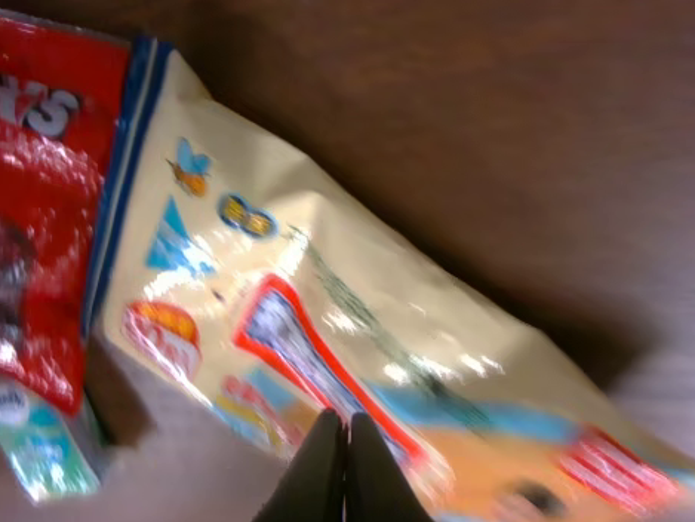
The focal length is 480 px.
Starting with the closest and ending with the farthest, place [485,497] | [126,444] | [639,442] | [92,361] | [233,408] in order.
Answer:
1. [639,442]
2. [485,497]
3. [233,408]
4. [92,361]
5. [126,444]

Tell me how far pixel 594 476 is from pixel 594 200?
83 mm

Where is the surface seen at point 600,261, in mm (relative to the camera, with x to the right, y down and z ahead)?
(82, 0, 157)

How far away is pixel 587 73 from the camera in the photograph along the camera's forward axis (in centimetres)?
13.7

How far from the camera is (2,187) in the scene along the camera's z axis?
182mm

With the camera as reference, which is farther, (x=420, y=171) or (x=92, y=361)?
(x=92, y=361)

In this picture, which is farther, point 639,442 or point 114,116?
point 114,116

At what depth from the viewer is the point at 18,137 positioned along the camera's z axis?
7.03 inches

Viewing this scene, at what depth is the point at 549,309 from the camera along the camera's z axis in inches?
6.61

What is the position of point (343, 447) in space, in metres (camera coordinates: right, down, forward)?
(-0.001, 0.033, 0.084)

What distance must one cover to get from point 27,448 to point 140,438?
55 millimetres

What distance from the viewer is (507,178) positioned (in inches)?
6.09

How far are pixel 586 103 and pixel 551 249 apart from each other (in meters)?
0.05

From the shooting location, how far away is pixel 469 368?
0.484 ft

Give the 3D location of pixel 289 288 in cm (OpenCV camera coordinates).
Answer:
(-1.9, 0.9, 15.8)

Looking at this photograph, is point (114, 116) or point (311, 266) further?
point (114, 116)

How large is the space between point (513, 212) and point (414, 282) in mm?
42

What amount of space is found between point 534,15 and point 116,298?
18.3 centimetres

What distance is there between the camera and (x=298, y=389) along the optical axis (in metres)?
0.17

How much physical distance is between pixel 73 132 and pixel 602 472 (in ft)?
0.69

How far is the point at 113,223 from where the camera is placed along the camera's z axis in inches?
7.36

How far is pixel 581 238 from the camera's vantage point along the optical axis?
15.5cm

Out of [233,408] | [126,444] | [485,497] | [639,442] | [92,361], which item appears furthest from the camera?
[126,444]
